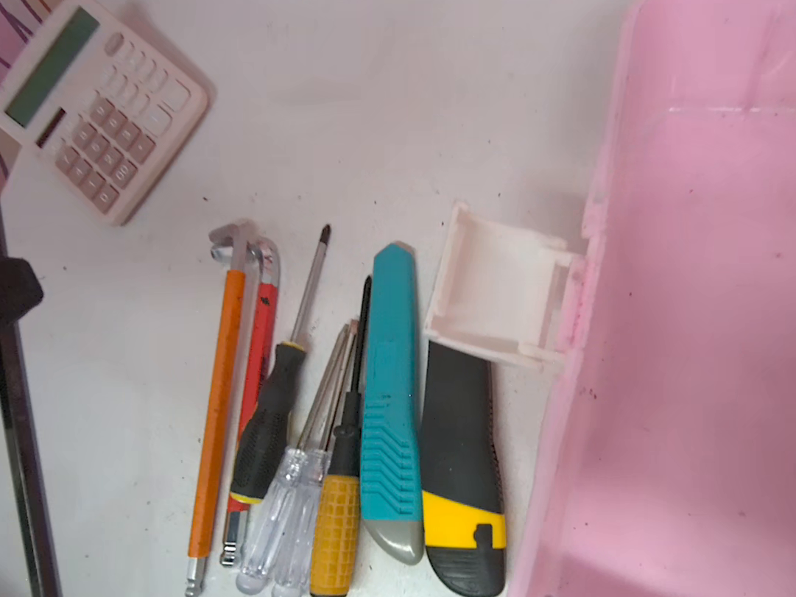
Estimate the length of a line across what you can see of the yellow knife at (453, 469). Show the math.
Real span ~ 3.9 cm
Opposite edges: (421, 472), (500, 466)
Span in the image = sqrt((500 - 421)**2 + (472 - 466)**2) = 79 px
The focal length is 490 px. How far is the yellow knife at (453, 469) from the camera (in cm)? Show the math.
Distance from the camera = focal length * real span / span in the image = 490 * 3.9 / 79 = 24.2 cm
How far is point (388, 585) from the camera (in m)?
0.251
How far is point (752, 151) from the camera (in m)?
0.236
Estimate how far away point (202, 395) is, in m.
0.314
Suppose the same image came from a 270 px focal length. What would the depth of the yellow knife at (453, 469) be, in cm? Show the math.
Distance from the camera = focal length * real span / span in the image = 270 * 3.9 / 79 = 13.3 cm
